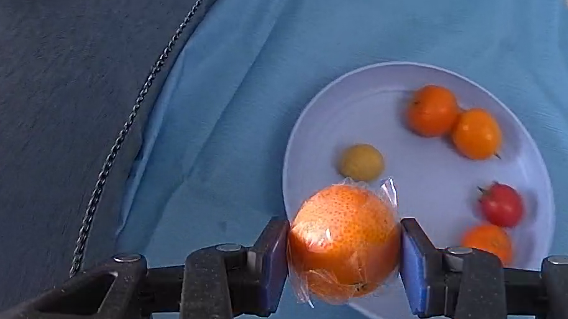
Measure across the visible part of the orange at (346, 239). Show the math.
Actual size ≈ 3.4 cm
Endpoints: (298, 274), (391, 208)
Apparent size = √((391 − 298)² + (274 − 208)²) = 114 px
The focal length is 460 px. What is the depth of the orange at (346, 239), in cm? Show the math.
Distance = focal length × actual size / apparent size = 460 × 3.4 / 114 = 13.7 cm
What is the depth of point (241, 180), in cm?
29.2
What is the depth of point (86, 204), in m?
0.22
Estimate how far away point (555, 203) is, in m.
0.33
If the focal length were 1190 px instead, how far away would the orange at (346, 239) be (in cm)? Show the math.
Distance = focal length × actual size / apparent size = 1190 × 3.4 / 114 = 35.5 cm
